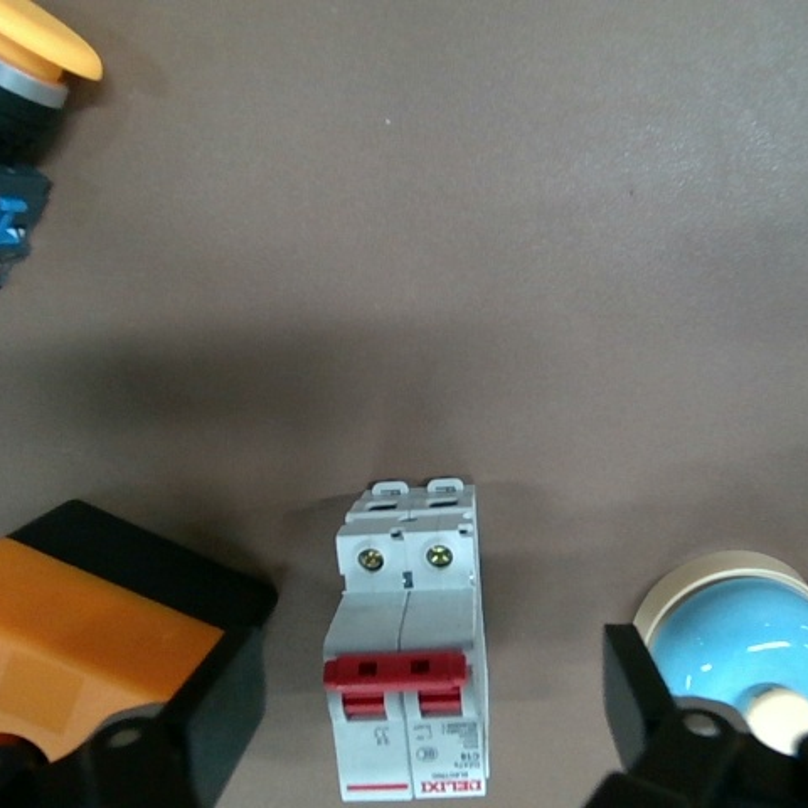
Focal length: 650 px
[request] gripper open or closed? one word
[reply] Open
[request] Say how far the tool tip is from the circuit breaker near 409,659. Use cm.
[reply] Around 2.1 cm.
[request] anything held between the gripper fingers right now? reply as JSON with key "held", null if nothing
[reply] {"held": null}
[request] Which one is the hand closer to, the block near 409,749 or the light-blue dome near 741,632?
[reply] The block.
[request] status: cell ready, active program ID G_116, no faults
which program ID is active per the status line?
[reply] The active program ID is G_116.
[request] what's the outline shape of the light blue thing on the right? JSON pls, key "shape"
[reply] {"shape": "round"}
